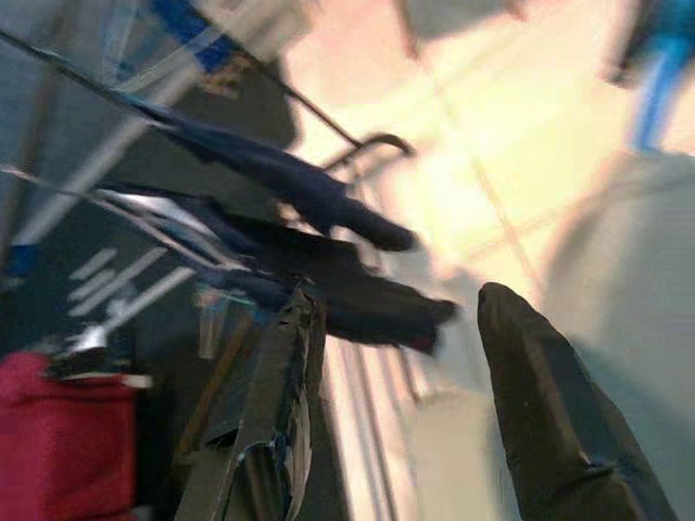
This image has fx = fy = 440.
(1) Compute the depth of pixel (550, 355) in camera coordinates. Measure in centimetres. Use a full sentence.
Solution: The estimated depth of pixel (550, 355) from the camera is 7.5 centimetres.
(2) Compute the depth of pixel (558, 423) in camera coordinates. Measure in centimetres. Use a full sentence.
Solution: The estimated depth of pixel (558, 423) from the camera is 6.5 centimetres.
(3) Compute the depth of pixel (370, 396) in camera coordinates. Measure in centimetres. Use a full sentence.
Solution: The estimated depth of pixel (370, 396) from the camera is 104.6 centimetres.
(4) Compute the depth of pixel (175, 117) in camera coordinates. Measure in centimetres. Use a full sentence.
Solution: The estimated depth of pixel (175, 117) from the camera is 52.4 centimetres.
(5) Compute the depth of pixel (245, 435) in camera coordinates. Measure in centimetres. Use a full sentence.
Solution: The estimated depth of pixel (245, 435) from the camera is 6.2 centimetres.
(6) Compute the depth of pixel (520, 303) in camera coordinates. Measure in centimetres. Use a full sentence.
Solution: The estimated depth of pixel (520, 303) from the camera is 9.0 centimetres.
